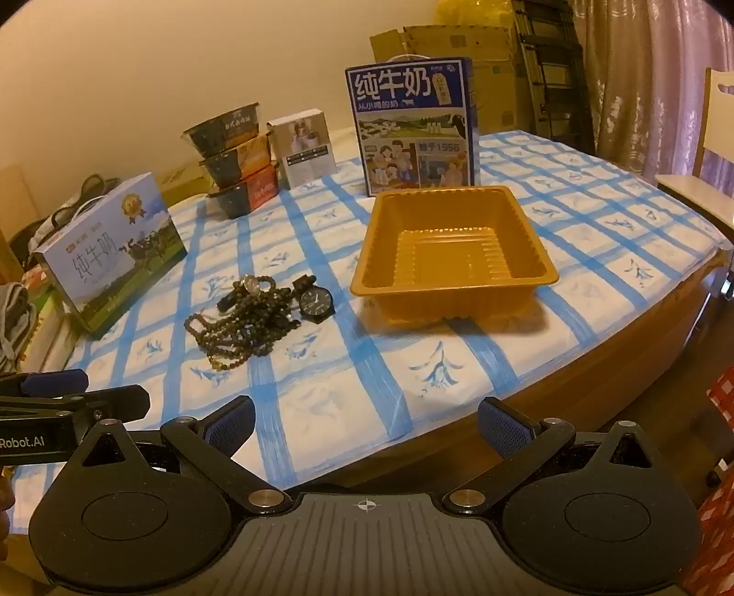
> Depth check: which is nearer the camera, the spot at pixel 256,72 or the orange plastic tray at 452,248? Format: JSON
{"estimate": "orange plastic tray at 452,248"}
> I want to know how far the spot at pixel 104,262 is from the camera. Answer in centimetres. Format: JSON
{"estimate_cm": 48.5}
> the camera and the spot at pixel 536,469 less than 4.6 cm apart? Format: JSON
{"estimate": false}
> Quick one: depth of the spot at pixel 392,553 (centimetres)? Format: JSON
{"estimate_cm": 4.4}
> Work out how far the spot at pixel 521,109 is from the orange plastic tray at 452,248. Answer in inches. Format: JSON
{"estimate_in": 53.3}
